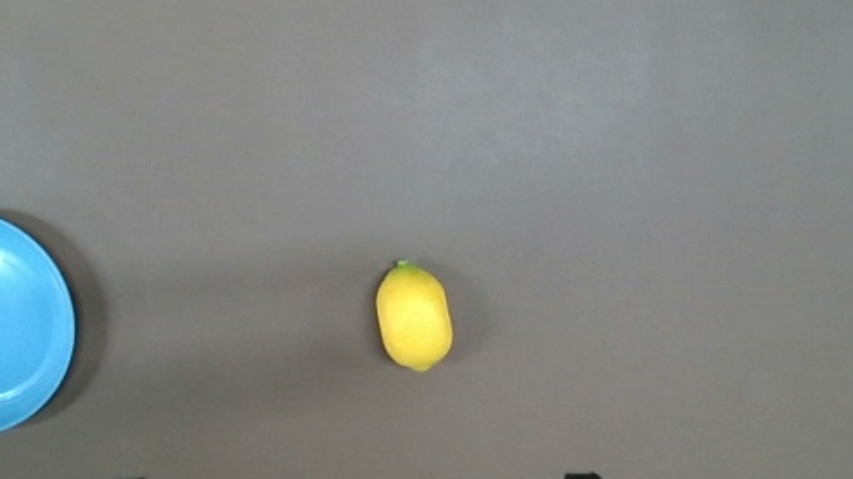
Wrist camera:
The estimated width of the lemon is 5.4 cm.
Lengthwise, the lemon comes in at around 9.1 cm.
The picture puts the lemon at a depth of 55.4 cm.
